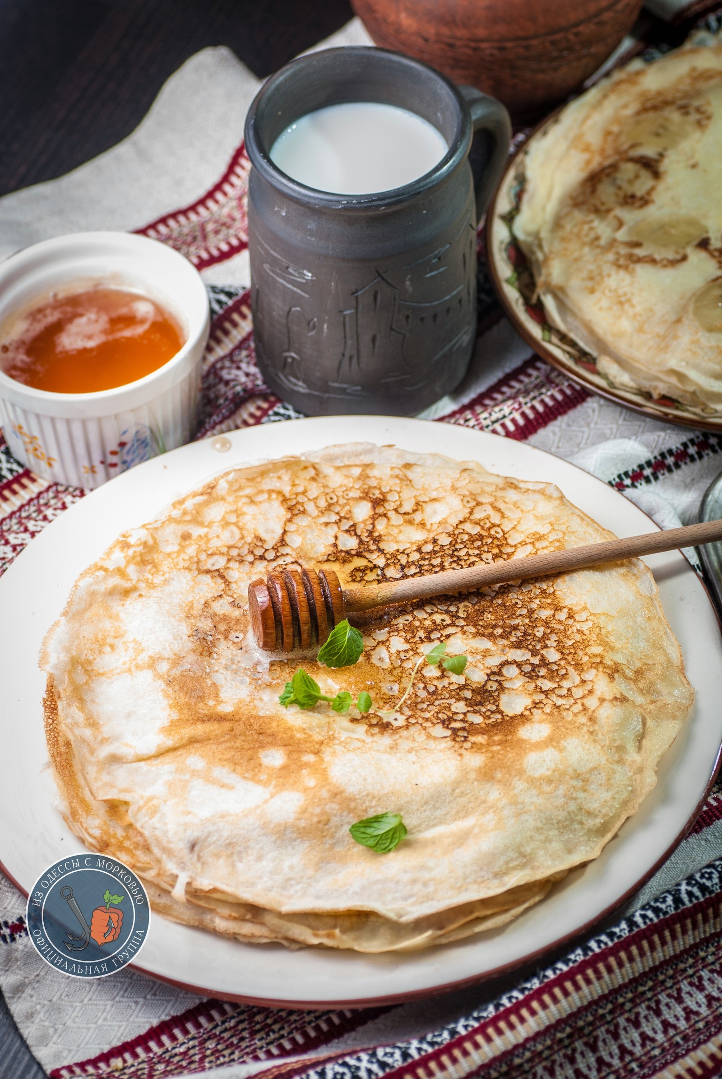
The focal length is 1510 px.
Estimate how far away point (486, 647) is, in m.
0.513
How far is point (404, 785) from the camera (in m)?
0.478
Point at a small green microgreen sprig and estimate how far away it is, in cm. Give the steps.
Location: (432, 662)
Opposite edges: (379, 714), (465, 656)
Span in the image = sqrt((465 - 379)**2 + (714 - 656)**2) = 104 px
Actual span ~ 3.5 cm
Depth = focal length * actual span / span in the image = 1510 * 3.5 / 104 = 50.8 cm
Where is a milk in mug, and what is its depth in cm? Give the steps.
Location: (358, 147)
Opposite edges: (272, 151), (447, 145)
Span in the image = sqrt((447 - 272)**2 + (151 - 145)**2) = 175 px
Actual span ~ 6.7 cm
Depth = focal length * actual span / span in the image = 1510 * 6.7 / 175 = 57.8 cm
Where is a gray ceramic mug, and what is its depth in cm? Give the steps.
Location: (375, 248)
Opposite edges: (352, 410), (387, 51)
Span in the image = sqrt((387 - 352)**2 + (410 - 51)**2) = 361 px
Actual span ~ 13.6 cm
Depth = focal length * actual span / span in the image = 1510 * 13.6 / 361 = 56.9 cm
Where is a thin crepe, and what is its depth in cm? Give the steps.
Location: (316, 774)
Opposite edges: (52, 720), (689, 687)
Span in the image = sqrt((689 - 52)**2 + (720 - 687)**2) = 638 px
Actual span ~ 20.9 cm
Depth = focal length * actual span / span in the image = 1510 * 20.9 / 638 = 49.5 cm
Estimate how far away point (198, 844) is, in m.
0.468
